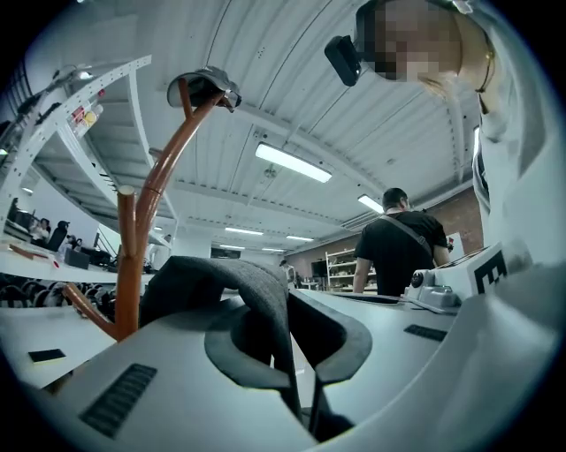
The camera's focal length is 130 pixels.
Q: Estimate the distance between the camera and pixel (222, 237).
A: The camera is separated from pixel (222, 237) by 467 centimeters.
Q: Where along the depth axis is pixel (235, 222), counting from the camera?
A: The camera's distance to pixel (235, 222) comes out to 423 centimeters.
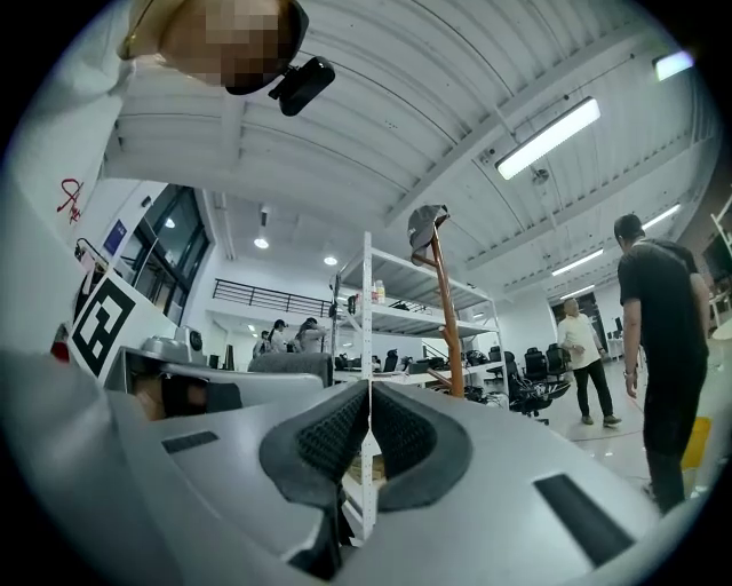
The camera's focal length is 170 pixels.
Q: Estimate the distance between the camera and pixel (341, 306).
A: The camera is separated from pixel (341, 306) by 136 centimeters.
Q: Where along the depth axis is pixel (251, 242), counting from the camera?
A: The camera's distance to pixel (251, 242) comes out to 484 centimeters.
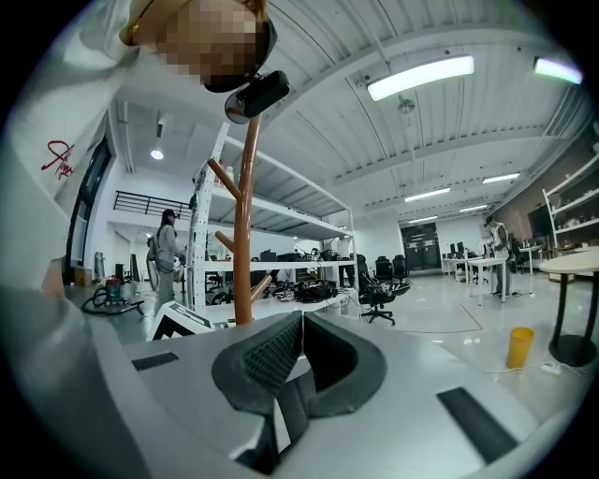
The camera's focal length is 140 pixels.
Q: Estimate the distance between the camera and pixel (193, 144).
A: The camera is separated from pixel (193, 144) by 275 centimeters.
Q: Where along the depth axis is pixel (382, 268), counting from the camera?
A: The camera's distance to pixel (382, 268) comes out to 484 centimeters.
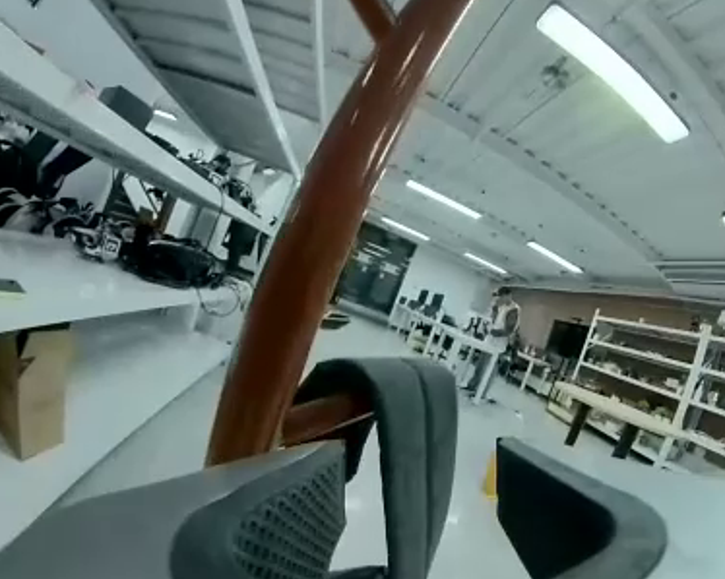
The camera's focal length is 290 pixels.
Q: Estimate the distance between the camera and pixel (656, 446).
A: The camera is separated from pixel (656, 446) by 245 centimeters.
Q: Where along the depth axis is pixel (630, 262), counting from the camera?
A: The camera's distance to pixel (630, 262) comes out to 335 centimeters.
